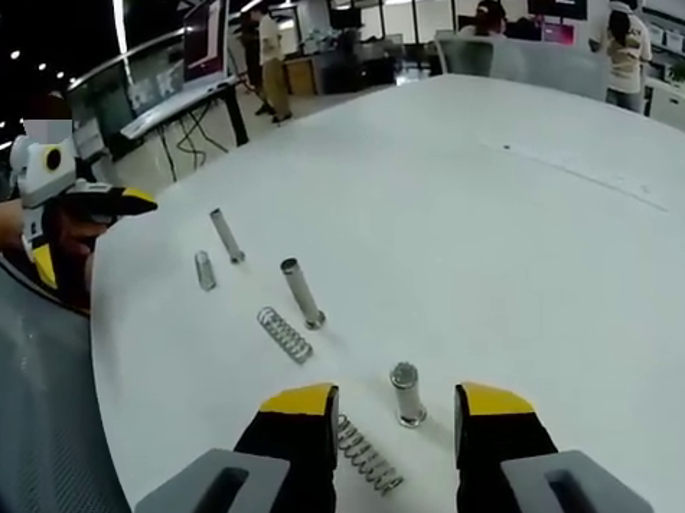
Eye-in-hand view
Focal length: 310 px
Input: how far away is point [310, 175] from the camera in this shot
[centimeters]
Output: It's about 41.8 centimeters away.
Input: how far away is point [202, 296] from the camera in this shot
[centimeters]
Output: It's about 27.2 centimeters away.
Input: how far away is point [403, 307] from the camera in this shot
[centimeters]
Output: It's about 21.2 centimeters away.
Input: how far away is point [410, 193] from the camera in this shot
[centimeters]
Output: It's about 32.8 centimeters away.
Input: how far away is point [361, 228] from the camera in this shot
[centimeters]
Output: It's about 29.7 centimeters away.
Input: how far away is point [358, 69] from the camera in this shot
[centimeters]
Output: It's about 440.4 centimeters away.
